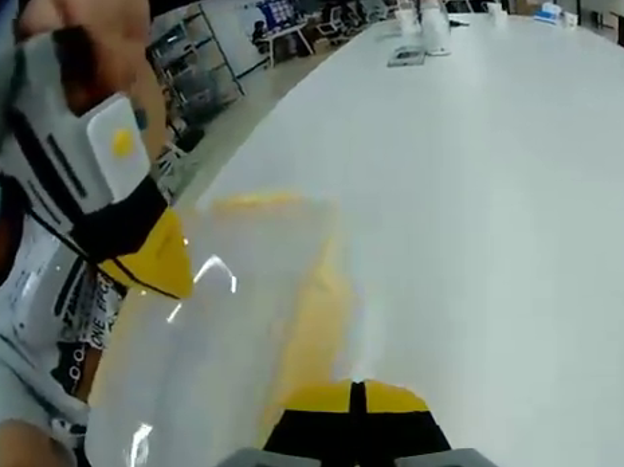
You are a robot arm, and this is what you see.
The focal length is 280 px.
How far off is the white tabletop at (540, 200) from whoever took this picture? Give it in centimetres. 17.2 centimetres.
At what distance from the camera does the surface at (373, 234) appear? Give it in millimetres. 214 millimetres.
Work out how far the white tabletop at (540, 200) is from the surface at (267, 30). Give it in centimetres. 588.2 centimetres.
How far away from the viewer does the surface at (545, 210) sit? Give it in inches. 6.5 inches.
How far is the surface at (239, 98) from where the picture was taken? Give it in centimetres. 396.0 centimetres.
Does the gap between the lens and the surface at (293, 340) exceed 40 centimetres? No.
